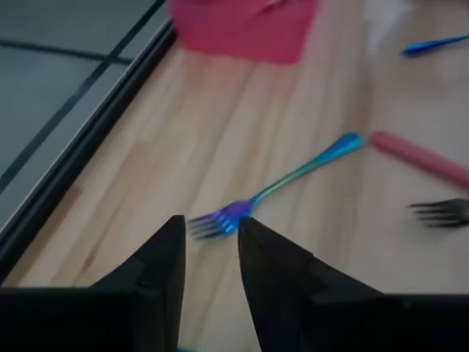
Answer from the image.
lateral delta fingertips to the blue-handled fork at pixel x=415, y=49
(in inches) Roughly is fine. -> right 10 inches
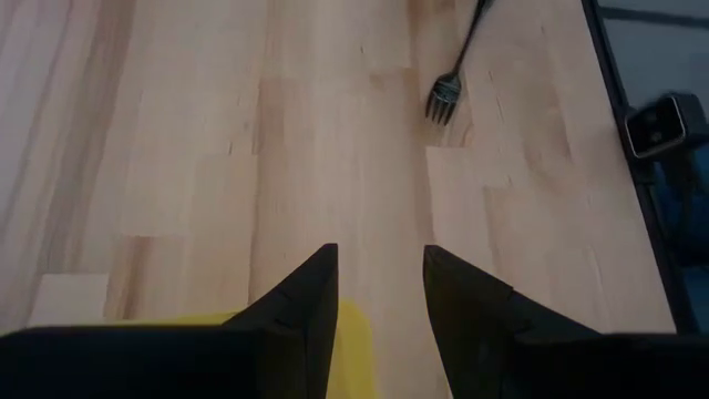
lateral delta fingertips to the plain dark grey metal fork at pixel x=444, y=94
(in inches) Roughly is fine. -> right 3 inches
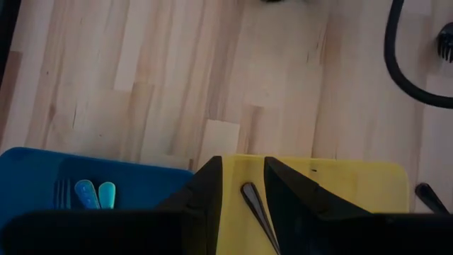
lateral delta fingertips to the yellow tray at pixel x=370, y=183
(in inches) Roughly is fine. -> right 7 inches
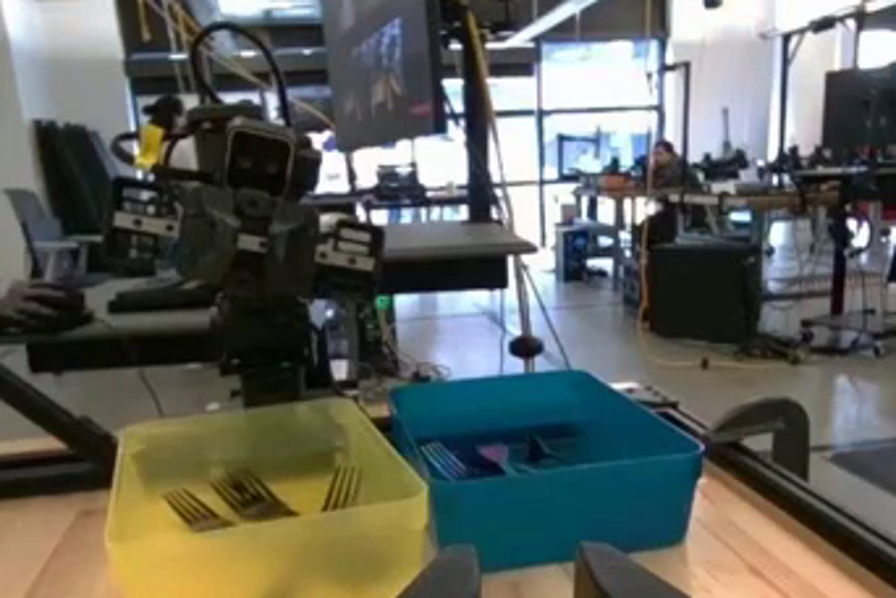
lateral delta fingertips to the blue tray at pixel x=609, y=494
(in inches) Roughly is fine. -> right 3 inches
